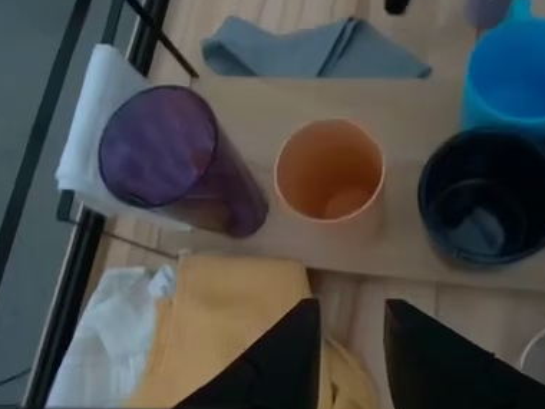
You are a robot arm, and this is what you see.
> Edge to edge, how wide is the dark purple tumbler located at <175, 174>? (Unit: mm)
About 115 millimetres.
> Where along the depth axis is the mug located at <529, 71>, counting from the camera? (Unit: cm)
Close to 38.5 centimetres.
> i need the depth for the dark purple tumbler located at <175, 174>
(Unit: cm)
The dark purple tumbler located at <175, 174> sits about 37.4 centimetres away.
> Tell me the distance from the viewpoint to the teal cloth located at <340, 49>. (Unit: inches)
It's about 20.3 inches away.
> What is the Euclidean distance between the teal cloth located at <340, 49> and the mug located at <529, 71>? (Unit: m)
Just about 0.213 metres.
